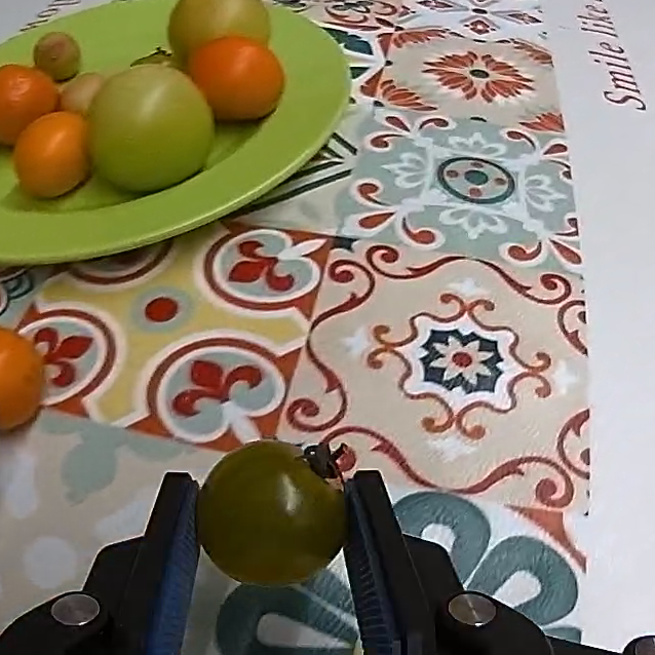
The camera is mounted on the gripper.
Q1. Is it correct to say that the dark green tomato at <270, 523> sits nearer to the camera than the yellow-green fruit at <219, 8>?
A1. yes

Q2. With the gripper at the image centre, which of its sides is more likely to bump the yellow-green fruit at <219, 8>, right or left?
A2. left

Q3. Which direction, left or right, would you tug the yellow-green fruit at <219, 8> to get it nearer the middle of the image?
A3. right

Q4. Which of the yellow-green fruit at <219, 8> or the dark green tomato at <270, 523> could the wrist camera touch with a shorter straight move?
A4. the dark green tomato

